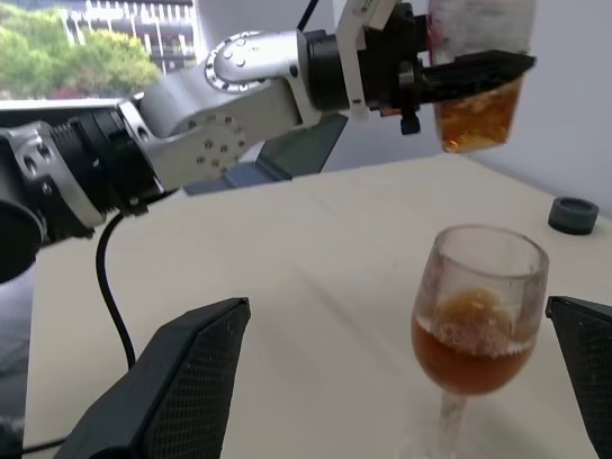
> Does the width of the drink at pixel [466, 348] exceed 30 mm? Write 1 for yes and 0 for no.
1
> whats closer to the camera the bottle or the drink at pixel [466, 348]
drink
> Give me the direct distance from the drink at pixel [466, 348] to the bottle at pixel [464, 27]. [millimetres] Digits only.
182
